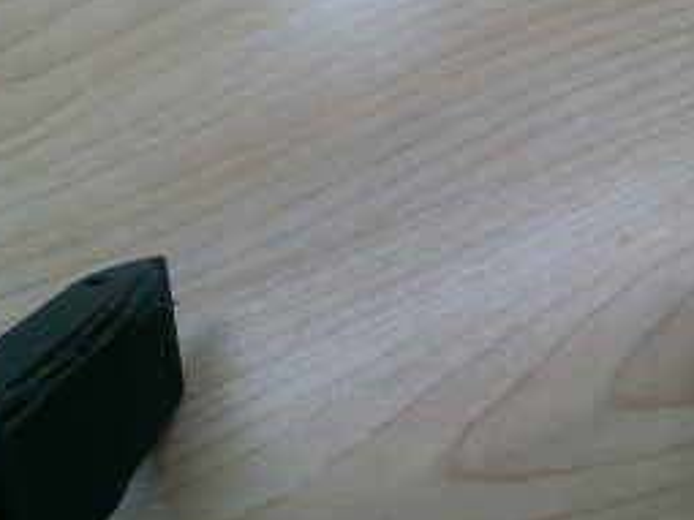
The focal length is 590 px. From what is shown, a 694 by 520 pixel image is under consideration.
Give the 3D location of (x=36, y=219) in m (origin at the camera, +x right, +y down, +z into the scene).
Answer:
(-0.057, -0.008, 0.116)

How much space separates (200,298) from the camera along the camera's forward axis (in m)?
0.106

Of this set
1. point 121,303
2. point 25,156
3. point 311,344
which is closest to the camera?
point 121,303

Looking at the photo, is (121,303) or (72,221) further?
(72,221)

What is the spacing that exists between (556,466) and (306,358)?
0.142 feet

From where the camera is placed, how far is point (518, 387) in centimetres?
9.3

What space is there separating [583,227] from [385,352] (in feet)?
0.140

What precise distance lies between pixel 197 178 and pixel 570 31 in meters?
0.083

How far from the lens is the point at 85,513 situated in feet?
0.223

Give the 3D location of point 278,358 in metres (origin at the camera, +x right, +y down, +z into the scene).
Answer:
(-0.011, 0.016, 0.099)

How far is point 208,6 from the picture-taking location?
0.445ft

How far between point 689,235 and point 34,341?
10.2 centimetres

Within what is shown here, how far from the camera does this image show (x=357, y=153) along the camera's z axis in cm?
11.5

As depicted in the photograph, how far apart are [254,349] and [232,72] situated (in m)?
0.061

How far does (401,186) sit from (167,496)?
6.5 centimetres

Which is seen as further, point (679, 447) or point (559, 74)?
point (559, 74)

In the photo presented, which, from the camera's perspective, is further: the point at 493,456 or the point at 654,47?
the point at 654,47

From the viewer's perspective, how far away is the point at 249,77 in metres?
0.126

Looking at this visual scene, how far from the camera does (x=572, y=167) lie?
0.109 metres

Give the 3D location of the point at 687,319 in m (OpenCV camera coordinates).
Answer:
(0.057, 0.010, 0.094)

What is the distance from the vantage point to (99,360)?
70 millimetres

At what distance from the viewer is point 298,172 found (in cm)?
11.4

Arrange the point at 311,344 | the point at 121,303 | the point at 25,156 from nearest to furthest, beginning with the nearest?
the point at 121,303
the point at 311,344
the point at 25,156
